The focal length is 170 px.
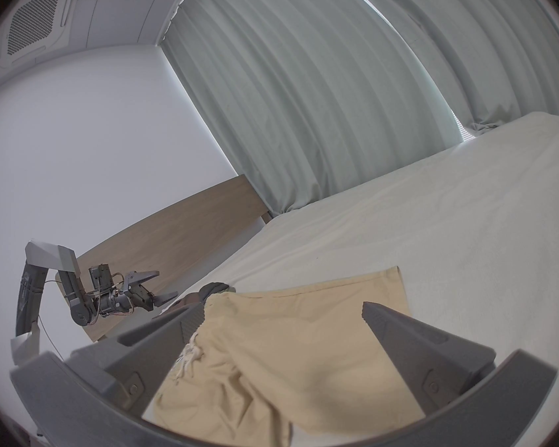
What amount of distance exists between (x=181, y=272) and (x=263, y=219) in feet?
2.544

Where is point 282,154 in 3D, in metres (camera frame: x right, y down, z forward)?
(0.023, -0.495, 1.171)

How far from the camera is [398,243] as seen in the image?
316mm

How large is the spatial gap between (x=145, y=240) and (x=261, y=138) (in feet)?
3.392

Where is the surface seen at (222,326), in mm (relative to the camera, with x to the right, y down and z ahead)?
(-109, 197, 288)

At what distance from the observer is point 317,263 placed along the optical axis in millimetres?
441

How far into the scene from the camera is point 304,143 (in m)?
1.056

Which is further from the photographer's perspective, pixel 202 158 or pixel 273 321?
pixel 202 158

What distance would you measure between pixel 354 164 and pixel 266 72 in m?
0.851

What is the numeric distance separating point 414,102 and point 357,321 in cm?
101.8

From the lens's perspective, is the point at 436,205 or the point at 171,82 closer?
the point at 436,205

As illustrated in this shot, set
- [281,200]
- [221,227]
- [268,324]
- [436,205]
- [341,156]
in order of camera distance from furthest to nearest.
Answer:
[281,200] > [221,227] > [341,156] > [436,205] > [268,324]

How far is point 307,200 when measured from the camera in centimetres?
122.5

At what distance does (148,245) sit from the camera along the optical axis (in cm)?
82.6

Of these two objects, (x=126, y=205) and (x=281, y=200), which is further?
(x=281, y=200)

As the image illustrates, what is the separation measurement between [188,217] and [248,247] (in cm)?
44.9

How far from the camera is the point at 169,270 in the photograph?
856 millimetres

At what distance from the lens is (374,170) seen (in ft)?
2.980

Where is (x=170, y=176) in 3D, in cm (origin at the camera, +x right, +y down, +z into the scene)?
(-78.2, -33.0, 106.7)

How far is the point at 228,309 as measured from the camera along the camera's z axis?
1.264ft

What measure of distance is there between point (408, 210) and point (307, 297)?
35.3 cm

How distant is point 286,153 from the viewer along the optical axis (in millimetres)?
1157

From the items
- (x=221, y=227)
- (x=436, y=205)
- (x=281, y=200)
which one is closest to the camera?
(x=436, y=205)
